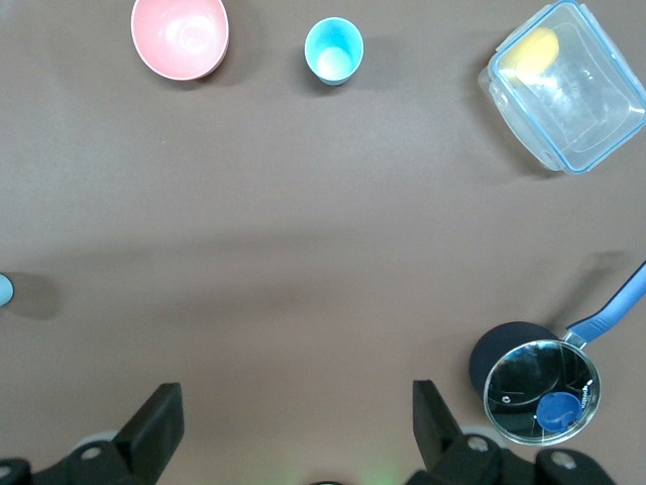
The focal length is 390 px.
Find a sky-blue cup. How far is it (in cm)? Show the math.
Location: (333, 42)
Edge pixels: (312, 27), (355, 70)
Apparent size = √((355 - 312)² + (70 - 27)²) = 61 px
Actual size ≈ 8.1 cm
Depth = focal length · actual size / apparent size = 390 · 8.1 / 61 = 51.8 cm
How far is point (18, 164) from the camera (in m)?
0.620
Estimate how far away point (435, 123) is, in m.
0.593
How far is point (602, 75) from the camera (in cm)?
52.4
